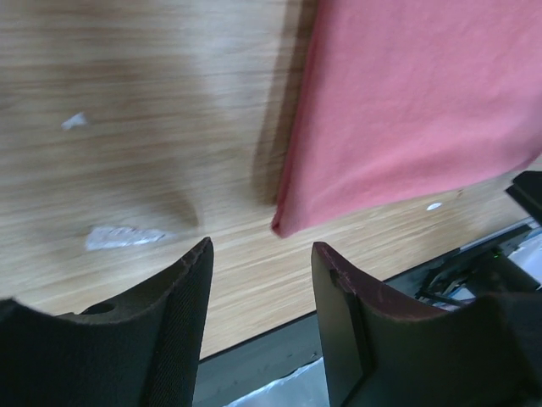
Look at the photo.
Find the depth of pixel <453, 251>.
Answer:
36.9 centimeters
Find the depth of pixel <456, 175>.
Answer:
22.1 centimeters
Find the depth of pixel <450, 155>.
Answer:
20.2 centimeters
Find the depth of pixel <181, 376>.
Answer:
9.2 centimeters
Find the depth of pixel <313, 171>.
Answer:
15.1 centimeters
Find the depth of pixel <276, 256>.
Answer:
20.0 centimeters
